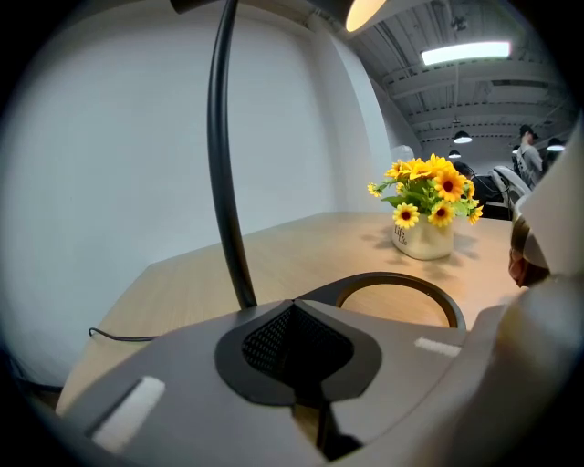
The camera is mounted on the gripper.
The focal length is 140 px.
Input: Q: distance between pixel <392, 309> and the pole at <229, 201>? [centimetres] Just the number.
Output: 17.3
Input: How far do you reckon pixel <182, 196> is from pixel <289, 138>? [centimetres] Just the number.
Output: 71.2
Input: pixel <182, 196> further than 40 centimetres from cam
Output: yes
